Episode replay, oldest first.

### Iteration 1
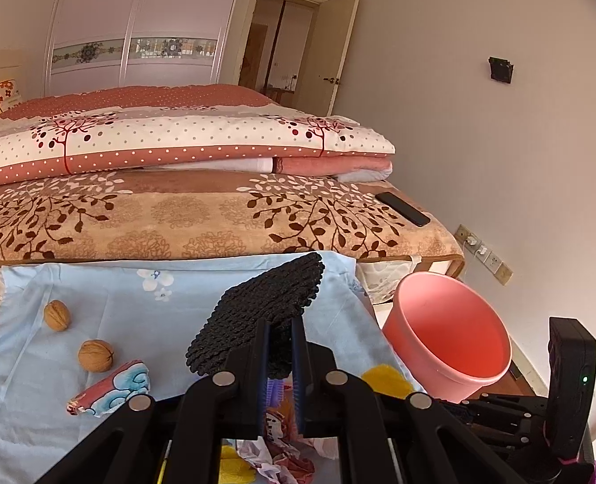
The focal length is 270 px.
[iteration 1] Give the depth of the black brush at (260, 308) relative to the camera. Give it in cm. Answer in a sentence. It's 13.8 cm away.
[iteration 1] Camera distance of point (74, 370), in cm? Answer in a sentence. It's 17.9 cm away.

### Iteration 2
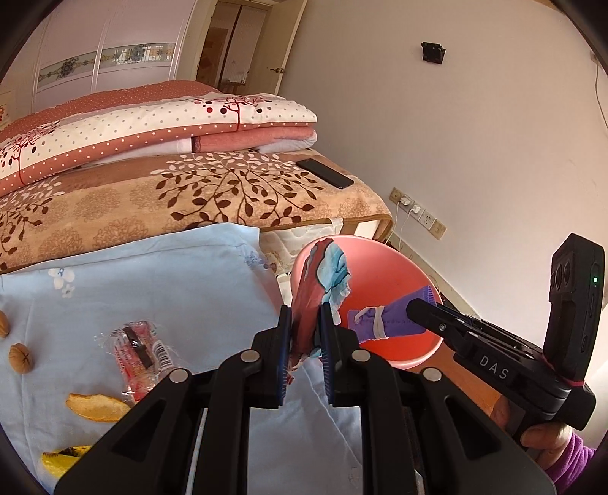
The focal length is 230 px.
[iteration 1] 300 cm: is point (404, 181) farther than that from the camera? No
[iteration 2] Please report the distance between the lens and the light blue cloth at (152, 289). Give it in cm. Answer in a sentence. It's 23.1 cm away.
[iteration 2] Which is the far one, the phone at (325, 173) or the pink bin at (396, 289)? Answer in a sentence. The phone is the more distant one.
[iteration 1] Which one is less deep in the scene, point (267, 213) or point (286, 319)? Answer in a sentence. I'd say point (286, 319).
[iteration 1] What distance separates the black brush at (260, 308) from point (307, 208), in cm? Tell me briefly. roughly 42.3 cm
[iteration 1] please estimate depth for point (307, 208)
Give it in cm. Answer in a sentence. Point (307, 208) sits about 54.6 cm away.
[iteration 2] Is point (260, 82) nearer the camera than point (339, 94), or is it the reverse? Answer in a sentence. That would be point (339, 94).
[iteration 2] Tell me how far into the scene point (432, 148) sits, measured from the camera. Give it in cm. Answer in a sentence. It's 108.8 cm away.
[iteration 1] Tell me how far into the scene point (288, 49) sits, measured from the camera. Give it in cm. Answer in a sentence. That's 286.6 cm.
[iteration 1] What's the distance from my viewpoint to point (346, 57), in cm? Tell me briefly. About 220.1 cm.
